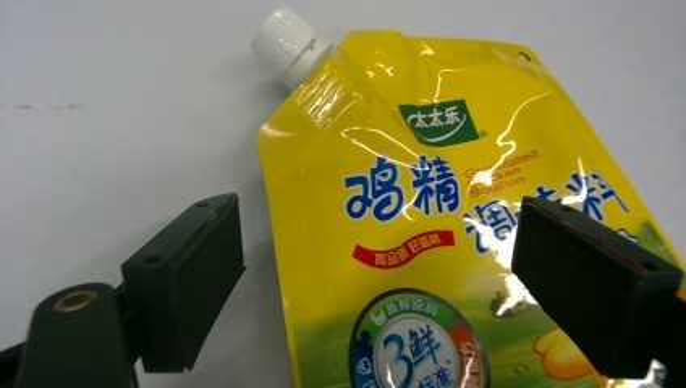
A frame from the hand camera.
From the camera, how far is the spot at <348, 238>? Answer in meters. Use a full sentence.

The estimated depth of the spot at <348, 238> from the camera is 0.110 m.

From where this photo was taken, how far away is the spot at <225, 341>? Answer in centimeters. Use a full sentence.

Looking through the camera, the spot at <225, 341> is about 10.4 cm away.

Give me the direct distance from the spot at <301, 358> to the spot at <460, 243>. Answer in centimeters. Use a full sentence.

The direct distance between the spot at <301, 358> and the spot at <460, 243> works out to 6.6 cm.

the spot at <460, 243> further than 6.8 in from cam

no

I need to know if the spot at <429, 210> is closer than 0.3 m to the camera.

yes

